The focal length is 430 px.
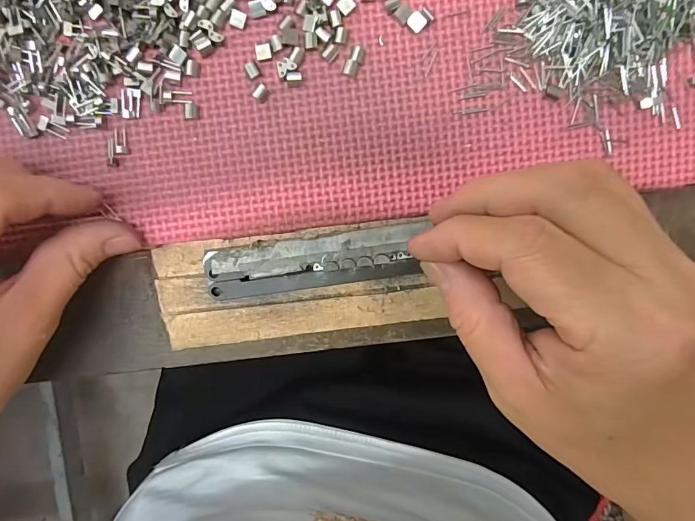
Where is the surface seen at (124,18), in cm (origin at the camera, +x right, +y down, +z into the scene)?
(-9.4, -10.2, 17.4)

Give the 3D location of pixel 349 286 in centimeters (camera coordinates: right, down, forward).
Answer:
(0.0, 1.3, 20.9)

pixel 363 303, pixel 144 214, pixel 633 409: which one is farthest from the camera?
pixel 363 303

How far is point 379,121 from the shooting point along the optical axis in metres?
0.190

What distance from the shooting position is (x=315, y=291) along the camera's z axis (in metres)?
0.208

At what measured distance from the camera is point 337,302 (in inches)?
8.27

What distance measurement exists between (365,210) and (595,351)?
10.6 centimetres

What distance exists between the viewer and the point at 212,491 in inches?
10.08

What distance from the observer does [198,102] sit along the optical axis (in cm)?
18.3

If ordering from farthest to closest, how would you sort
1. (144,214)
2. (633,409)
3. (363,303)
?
1. (363,303)
2. (144,214)
3. (633,409)

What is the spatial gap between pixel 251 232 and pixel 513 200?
0.360 feet

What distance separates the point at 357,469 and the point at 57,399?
0.716 meters

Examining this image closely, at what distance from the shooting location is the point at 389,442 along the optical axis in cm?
29.6

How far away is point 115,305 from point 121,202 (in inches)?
2.12

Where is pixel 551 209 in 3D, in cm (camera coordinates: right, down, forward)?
(6.2, -1.6, 13.5)

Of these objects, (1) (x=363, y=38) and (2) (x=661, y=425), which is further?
(1) (x=363, y=38)

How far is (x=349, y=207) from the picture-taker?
194 millimetres

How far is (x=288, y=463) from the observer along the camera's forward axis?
10.56 inches

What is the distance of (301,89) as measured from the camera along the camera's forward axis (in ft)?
0.612

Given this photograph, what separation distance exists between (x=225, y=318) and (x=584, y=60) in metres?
0.198

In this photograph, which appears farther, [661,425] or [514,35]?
[514,35]

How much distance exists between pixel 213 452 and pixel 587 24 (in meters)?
0.313

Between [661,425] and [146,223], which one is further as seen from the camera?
[146,223]
